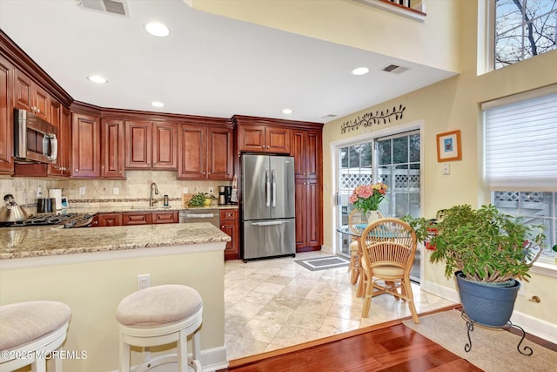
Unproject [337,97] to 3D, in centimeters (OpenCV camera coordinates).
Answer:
(76, -115, 351)

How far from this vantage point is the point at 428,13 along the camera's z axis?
8.89 feet

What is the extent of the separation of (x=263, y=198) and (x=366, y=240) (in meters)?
2.22

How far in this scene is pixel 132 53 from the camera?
2.32 metres

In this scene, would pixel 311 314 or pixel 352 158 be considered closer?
pixel 311 314

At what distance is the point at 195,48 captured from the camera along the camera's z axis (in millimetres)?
2240

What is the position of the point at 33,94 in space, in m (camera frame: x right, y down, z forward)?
(-2.39, -0.89, 2.65)

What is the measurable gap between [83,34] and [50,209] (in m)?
2.54

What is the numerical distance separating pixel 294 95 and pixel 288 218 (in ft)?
6.93

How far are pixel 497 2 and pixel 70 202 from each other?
5896 millimetres

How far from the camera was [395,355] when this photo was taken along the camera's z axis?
1980 mm

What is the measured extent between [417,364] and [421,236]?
939 millimetres

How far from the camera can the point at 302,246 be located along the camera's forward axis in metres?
4.99

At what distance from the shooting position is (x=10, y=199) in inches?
104

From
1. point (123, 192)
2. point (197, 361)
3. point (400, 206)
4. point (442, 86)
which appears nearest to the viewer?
point (197, 361)

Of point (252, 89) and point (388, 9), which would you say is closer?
point (388, 9)

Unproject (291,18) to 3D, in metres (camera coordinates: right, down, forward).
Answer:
(0.10, -1.26, 2.05)

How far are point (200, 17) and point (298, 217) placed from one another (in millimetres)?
3665

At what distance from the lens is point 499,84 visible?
2.48m

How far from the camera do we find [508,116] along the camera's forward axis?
98.2 inches

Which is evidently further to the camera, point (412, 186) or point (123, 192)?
point (123, 192)

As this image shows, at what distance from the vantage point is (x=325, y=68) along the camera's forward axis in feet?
8.68

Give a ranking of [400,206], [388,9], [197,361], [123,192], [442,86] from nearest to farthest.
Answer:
[197,361] < [388,9] < [442,86] < [400,206] < [123,192]
